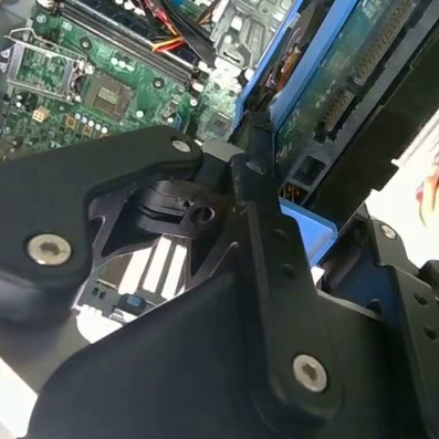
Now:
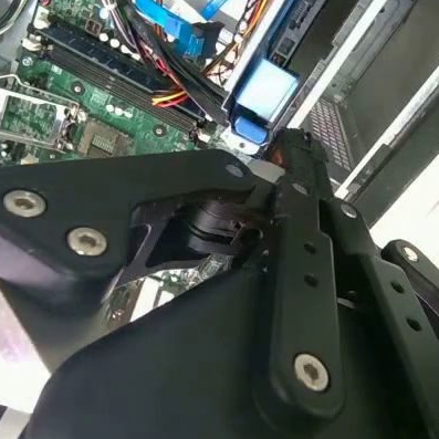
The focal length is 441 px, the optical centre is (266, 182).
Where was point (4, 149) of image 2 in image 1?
[19, 100]
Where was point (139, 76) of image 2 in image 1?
[141, 30]
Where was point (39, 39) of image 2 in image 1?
out of view
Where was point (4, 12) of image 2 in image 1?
out of view
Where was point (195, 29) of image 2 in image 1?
out of view
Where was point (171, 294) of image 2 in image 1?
[169, 241]
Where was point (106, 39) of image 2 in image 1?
out of view
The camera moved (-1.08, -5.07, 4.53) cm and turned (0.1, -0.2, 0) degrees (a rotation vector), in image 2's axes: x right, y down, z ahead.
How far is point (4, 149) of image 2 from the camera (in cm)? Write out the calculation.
Same point in image 1: (19, 100)
Lens distortion: small
With the camera's turn undone = (19, 100) rotated by (-0.1, 0.2, 0) degrees = (21, 101)
Disparity in y = 101 − 149 = -48 px
Pixels from centre = 101 − 182 = -81 px
Depth = (focal length × move down − pixels from centre × move ahead) ÷ disparity = (441 × (-5.07) − (-81) × 4.53) ÷ (-48) = (-2235.87 − (-366.93)) ÷ (-48) = -1868.94 ÷ (-48) = 38.9 cm
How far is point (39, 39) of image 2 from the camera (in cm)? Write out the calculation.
Same point in image 1: out of view, so can't triangulate
Depth ≈ 33.5 cm
